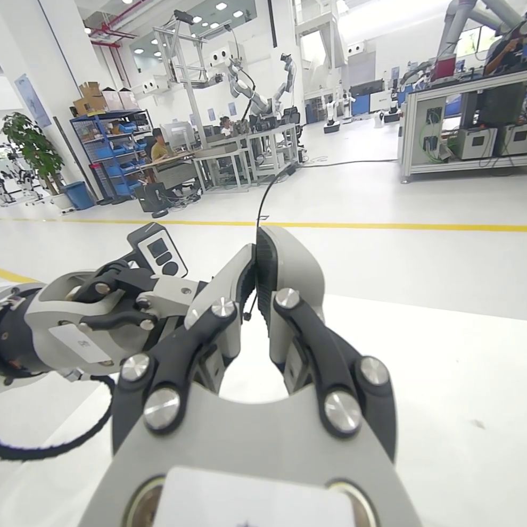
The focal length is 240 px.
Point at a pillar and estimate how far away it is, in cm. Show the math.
Position in the image: (29, 22)
Edges: (10, 83), (89, 39)
Size in the image = sqrt((89 - 10)**2 + (83 - 39)**2) = 90 px
Physical size ~ 145.6 cm
Depth = focal length * physical size / size in the image = 240 * 145.6 / 90 = 388.3 cm
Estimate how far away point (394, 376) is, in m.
0.331
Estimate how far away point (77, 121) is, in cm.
417.1
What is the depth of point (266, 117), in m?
3.758
